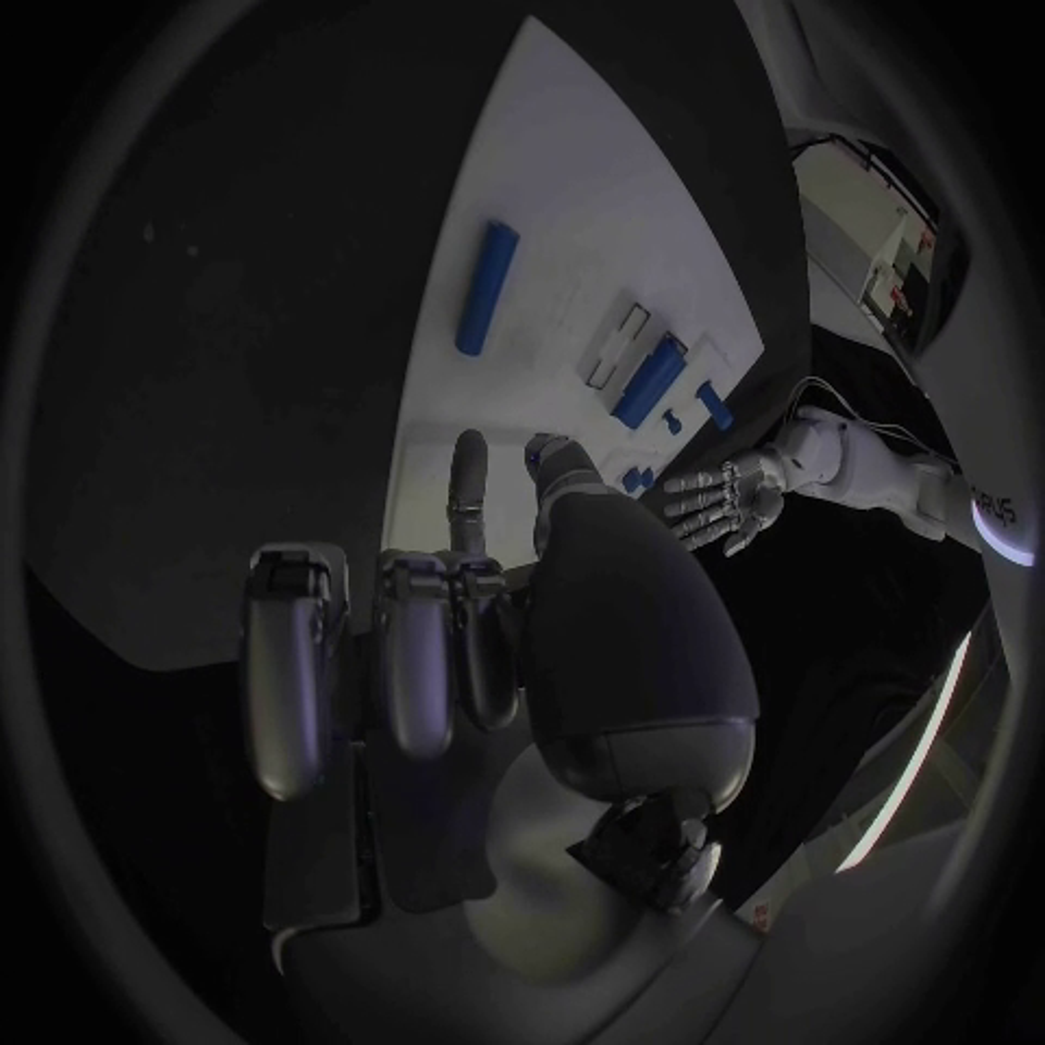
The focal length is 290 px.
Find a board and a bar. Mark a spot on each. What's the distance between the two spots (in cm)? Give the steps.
Board: pixel (567, 197), depth: about 10.6 cm
Bar: pixel (486, 290), depth: about 11.8 cm
Difference across the image: about 5.6 cm
Depth difference = 11.8 - 10.6 = 1.2 cm
Distance = sqrt(difference across the image^2 + depth difference^2) = sqrt(5.6^2 + 1.2^2) = 5.7 cm
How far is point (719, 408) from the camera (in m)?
0.249
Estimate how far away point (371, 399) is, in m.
0.159
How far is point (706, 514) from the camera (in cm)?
37.1
